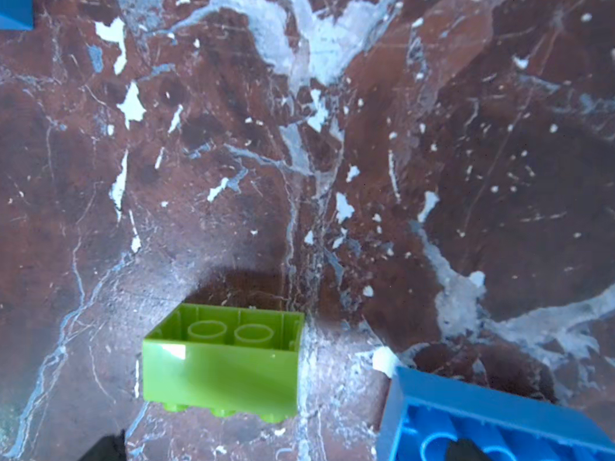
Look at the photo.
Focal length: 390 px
Prompt: Where along the depth axis is the blue studded plastic brick near <544, 442>, counting from the camera in centimetres?
Response: Approx. 12.4 centimetres

Prompt: Could you tell me how long the lime green lego near <217, 355> is in the real world in centimetres?
Response: Approx. 4.7 centimetres

